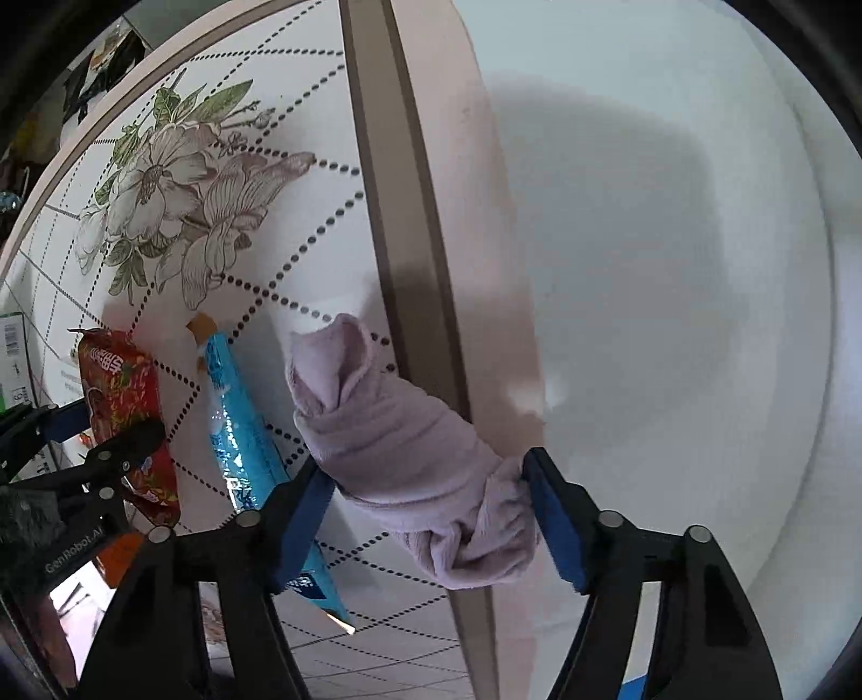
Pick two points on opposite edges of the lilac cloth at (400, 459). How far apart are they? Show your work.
True size ≈ 4.6 cm
Endpoints: (358, 506), (449, 407)
Size in pixels = √((449 - 358)² + (506 - 407)²) = 134 px
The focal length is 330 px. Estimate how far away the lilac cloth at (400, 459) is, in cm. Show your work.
Distance = focal length · true size / size in pixels = 330 · 4.6 / 134 = 11.3 cm
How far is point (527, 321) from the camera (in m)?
0.110
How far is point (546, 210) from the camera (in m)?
0.100
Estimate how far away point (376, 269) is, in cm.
11.2
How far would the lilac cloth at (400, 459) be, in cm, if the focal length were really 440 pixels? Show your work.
Distance = focal length · true size / size in pixels = 440 · 4.6 / 134 = 15.1 cm
